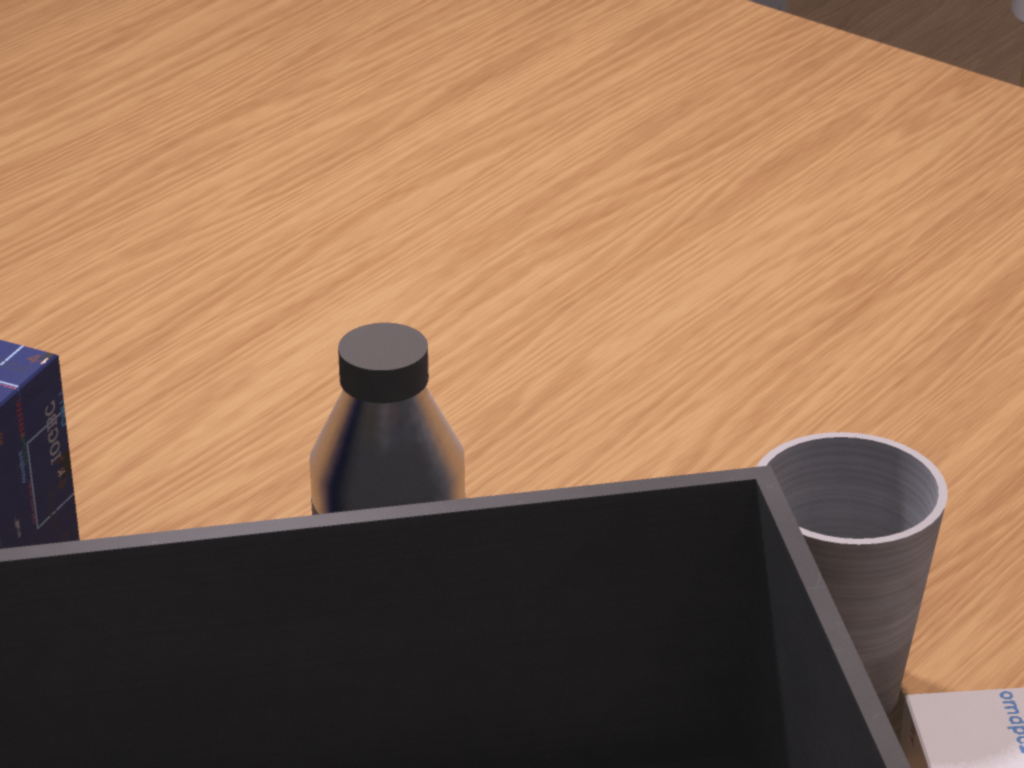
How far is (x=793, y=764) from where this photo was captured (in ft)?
2.820

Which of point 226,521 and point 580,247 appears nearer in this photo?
point 226,521

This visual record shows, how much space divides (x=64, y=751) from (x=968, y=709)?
0.307m

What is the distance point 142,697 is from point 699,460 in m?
0.303

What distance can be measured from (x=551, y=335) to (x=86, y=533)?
236mm

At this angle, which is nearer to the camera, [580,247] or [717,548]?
[717,548]

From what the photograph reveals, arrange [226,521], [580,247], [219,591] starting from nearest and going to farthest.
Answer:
[219,591] < [226,521] < [580,247]

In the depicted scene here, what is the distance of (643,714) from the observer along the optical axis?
91.6 centimetres

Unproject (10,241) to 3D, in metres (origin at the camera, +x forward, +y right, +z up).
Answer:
(1.246, -0.234, 0.066)

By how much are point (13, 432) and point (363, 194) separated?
1.470ft

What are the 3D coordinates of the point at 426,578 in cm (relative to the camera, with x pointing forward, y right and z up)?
(86.8, -2.8, -6.3)

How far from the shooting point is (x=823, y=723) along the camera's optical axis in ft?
2.678

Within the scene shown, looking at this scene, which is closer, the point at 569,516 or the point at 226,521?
the point at 569,516

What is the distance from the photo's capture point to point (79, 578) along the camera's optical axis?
0.843 m

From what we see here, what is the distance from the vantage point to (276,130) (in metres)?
1.339

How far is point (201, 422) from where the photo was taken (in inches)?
43.99

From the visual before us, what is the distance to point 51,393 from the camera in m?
0.872

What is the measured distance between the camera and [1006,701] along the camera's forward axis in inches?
36.37

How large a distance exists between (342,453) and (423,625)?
6.5cm

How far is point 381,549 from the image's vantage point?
2.817 feet

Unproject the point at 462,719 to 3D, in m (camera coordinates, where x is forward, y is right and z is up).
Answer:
(0.903, -0.017, -0.113)

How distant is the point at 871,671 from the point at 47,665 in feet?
0.935

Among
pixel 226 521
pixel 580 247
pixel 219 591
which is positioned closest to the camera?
pixel 219 591
